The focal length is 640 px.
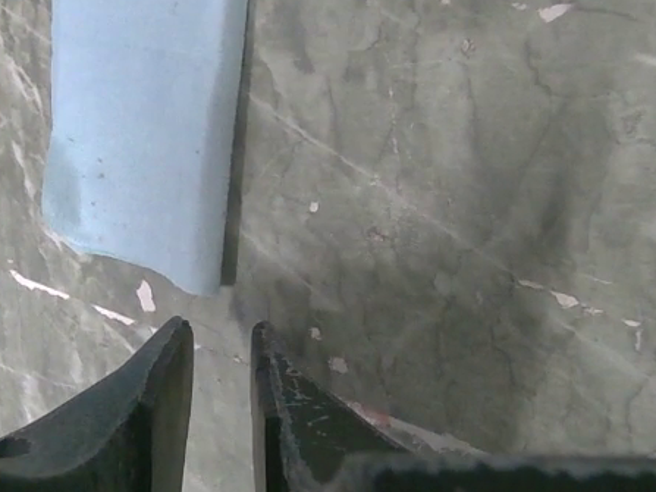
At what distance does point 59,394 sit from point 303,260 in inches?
4.29

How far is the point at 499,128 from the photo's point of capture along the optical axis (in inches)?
4.71

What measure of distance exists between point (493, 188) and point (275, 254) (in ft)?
0.170

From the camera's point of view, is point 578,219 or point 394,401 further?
point 394,401

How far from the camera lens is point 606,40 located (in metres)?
0.109

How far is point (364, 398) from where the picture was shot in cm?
14.3

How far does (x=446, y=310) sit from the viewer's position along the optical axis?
0.130 metres

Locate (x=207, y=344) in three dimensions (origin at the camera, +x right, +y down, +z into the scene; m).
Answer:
(-0.032, 0.026, 0.163)

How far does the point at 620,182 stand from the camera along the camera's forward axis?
11.2 centimetres

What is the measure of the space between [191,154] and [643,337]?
0.103 metres

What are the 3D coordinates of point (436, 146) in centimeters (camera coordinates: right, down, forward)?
(2.0, -1.9, 12.5)

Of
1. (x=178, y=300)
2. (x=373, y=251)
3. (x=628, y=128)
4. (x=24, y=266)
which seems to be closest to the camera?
(x=628, y=128)

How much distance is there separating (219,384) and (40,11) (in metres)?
0.117

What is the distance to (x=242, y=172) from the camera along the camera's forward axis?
0.148 m

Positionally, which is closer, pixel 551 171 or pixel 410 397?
pixel 551 171

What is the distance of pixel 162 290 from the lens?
0.550 feet

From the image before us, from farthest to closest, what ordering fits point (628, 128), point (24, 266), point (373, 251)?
point (24, 266) > point (373, 251) > point (628, 128)

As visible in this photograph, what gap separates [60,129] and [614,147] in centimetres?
14.0

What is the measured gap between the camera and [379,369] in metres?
0.139

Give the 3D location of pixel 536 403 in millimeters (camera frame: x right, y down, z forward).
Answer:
(39, 30, 125)

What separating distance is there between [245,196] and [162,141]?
28 mm

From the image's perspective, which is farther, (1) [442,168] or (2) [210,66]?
(2) [210,66]

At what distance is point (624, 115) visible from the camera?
0.361 ft
